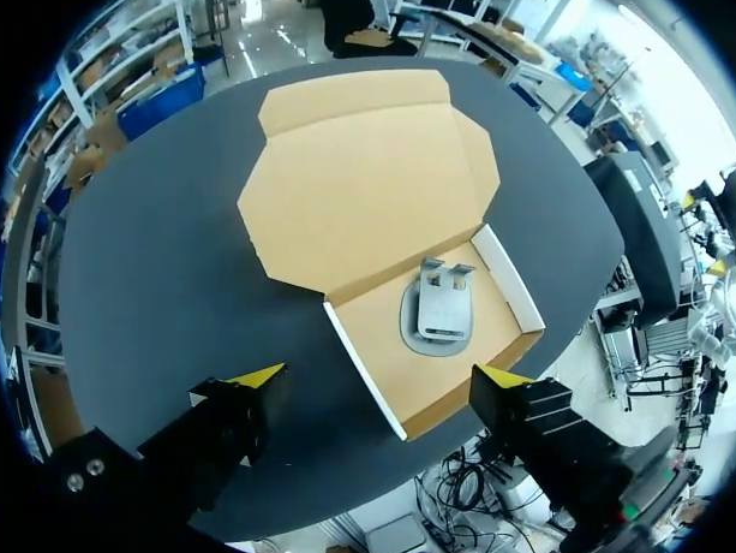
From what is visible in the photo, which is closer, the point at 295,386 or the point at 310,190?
the point at 310,190

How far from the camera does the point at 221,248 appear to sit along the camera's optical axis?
0.842 feet

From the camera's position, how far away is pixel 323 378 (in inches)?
9.10

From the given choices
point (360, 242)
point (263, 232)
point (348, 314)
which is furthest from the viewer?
point (348, 314)

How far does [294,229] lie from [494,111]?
527mm

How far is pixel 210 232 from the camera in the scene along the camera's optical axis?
26.0 cm

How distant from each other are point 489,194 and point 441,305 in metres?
0.142

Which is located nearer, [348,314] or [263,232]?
[263,232]

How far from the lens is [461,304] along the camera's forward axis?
252mm

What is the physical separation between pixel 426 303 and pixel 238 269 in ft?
0.673

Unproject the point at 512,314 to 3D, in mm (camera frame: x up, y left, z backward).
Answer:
(-47, -179, -277)

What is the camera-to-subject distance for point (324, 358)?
9.34 inches

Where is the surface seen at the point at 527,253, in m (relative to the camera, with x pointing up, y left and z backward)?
(0.035, -0.228, -0.310)

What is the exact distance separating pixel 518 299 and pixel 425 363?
0.441 feet

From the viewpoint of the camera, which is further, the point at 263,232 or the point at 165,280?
the point at 165,280

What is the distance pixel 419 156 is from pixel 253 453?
0.248 meters

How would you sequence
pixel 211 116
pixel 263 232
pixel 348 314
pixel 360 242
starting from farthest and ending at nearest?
pixel 211 116 > pixel 348 314 > pixel 360 242 > pixel 263 232

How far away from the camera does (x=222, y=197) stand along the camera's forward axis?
0.905ft

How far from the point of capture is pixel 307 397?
223 mm

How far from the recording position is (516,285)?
25.5 cm

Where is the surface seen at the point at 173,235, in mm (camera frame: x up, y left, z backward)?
(55, 252, -253)

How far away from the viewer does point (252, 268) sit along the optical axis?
25.5 centimetres

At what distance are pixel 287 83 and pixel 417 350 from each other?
0.509m
